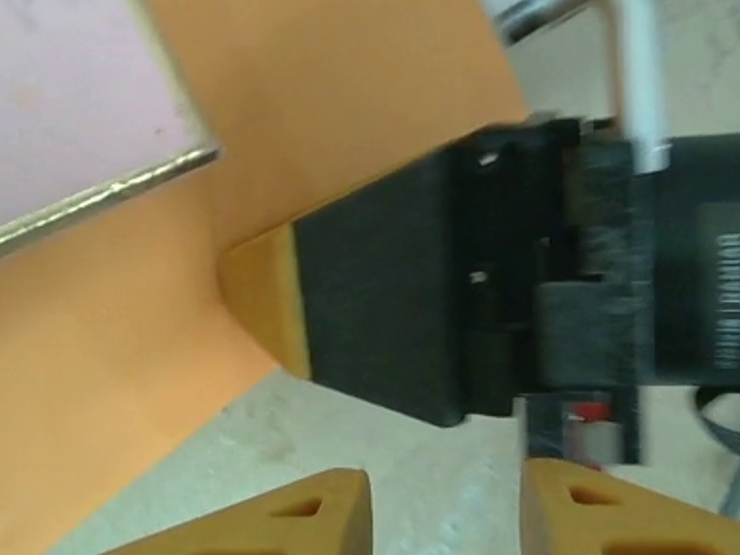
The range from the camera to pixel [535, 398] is 13.3 cm.
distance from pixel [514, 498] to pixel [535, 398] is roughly 13.6 cm
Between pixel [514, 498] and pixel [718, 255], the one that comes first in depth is pixel [718, 255].
